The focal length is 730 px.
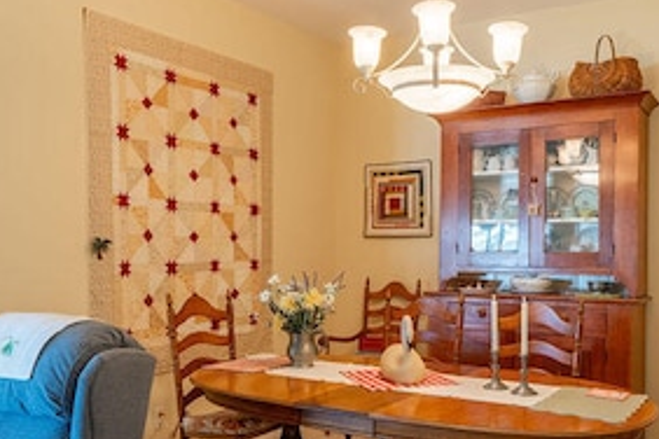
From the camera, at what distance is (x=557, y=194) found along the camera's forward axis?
13.4 feet

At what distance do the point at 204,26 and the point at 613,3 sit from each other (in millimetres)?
2344

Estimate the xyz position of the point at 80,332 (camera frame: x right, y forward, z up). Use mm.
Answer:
(-735, 2185, -337)

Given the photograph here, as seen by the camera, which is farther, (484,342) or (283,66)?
(283,66)

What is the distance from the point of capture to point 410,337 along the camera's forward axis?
9.17 ft

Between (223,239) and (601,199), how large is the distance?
84.0 inches

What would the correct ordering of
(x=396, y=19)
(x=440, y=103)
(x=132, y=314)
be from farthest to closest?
1. (x=396, y=19)
2. (x=132, y=314)
3. (x=440, y=103)

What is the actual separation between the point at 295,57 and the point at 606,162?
6.89 feet

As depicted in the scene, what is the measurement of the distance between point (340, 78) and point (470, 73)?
102 inches

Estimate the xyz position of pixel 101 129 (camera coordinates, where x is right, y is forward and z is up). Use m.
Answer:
(-1.08, 3.51, 0.43)

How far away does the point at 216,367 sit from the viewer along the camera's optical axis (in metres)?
3.12

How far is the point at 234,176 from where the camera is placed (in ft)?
14.2

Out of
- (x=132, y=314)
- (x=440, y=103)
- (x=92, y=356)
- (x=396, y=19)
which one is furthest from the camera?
(x=396, y=19)

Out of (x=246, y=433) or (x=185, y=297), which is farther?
(x=185, y=297)

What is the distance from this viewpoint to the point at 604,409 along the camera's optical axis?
2.30 metres

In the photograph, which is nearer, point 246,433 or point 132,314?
point 246,433

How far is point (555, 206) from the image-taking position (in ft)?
13.4

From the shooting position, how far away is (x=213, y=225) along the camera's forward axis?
164 inches

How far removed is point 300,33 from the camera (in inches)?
192

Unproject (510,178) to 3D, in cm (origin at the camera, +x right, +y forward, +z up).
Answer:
(107, 423, 24)

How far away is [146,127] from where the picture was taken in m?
3.74

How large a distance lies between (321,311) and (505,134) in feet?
5.86

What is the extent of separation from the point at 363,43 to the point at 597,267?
1.96m
